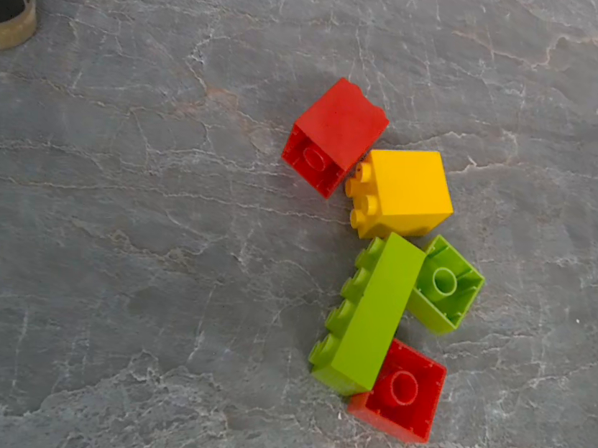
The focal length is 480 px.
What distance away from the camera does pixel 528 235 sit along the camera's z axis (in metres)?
0.27

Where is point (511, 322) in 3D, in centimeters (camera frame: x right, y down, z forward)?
(11.7, 5.1, 25.1)

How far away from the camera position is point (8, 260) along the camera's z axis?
0.676 ft

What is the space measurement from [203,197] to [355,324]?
9.1cm

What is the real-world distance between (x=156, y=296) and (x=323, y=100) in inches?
4.35

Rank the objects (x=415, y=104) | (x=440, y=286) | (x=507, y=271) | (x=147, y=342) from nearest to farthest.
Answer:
(x=147, y=342) → (x=440, y=286) → (x=507, y=271) → (x=415, y=104)

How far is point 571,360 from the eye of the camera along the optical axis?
0.826 ft

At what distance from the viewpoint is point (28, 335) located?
0.20 metres

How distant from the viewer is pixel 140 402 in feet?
0.65

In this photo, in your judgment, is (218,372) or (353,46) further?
(353,46)

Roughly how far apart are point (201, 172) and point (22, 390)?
106 millimetres

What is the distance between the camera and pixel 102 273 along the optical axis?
8.35 inches

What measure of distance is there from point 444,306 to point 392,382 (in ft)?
0.15

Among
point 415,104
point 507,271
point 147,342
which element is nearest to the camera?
point 147,342

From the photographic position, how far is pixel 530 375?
24.3 cm

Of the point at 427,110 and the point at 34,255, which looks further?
the point at 427,110

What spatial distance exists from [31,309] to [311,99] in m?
0.16

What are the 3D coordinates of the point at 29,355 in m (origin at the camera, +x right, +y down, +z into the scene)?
(-0.098, 0.046, 0.196)

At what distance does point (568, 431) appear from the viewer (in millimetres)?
237

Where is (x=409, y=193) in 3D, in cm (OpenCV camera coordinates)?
(5.4, -1.4, 22.5)

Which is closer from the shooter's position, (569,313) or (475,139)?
(569,313)

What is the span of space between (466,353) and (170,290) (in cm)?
14.6

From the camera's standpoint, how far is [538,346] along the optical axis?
0.25 m
